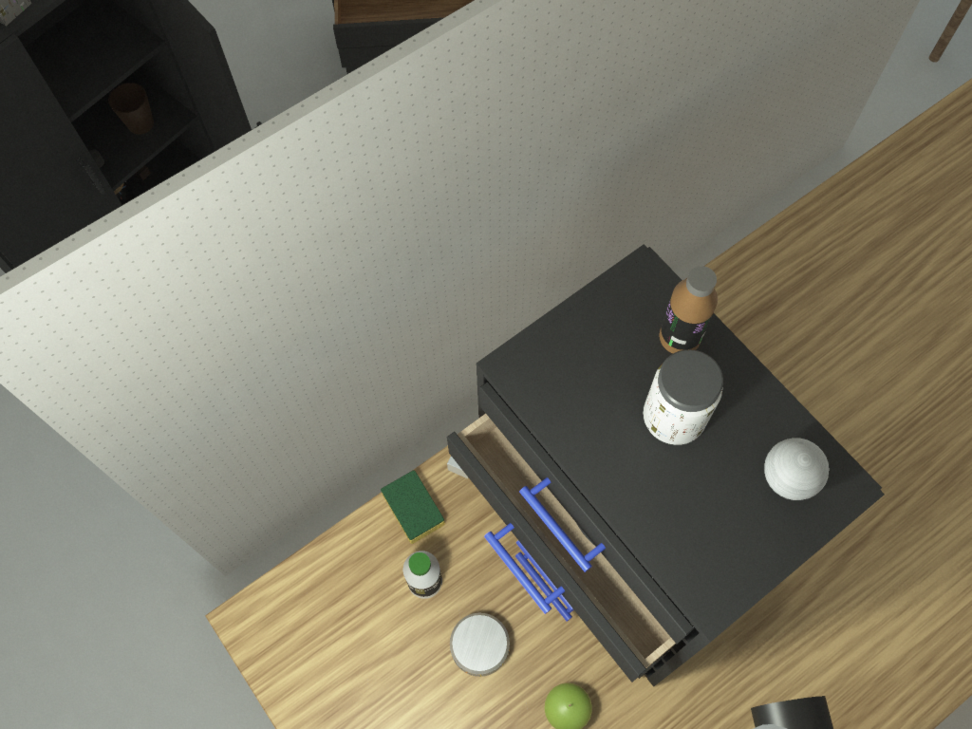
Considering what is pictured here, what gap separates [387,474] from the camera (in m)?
2.349

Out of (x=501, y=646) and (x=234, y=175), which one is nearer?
(x=234, y=175)

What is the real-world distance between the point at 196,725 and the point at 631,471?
4.604 ft

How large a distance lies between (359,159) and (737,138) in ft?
3.548

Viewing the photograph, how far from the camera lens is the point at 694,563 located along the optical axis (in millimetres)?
1102

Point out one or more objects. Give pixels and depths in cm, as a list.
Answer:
- bottle [689,310]: 110.3 cm
- jar [682,397]: 105.6 cm

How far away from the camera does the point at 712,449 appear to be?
3.782 feet

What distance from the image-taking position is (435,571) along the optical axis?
1.435 m

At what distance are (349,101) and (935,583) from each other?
42.53 inches

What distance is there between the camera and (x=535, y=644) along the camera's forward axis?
1.485m

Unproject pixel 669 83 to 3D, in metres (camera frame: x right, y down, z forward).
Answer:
(0.313, -0.479, 1.751)

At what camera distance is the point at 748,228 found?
2.596m

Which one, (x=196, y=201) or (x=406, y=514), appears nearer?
(x=196, y=201)

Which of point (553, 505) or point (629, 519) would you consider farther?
point (553, 505)

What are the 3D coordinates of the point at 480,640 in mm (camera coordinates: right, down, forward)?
(-7, 390, 1454)

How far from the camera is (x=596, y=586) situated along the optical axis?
1.255m

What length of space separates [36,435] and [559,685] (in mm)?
1532

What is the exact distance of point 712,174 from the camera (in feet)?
7.310
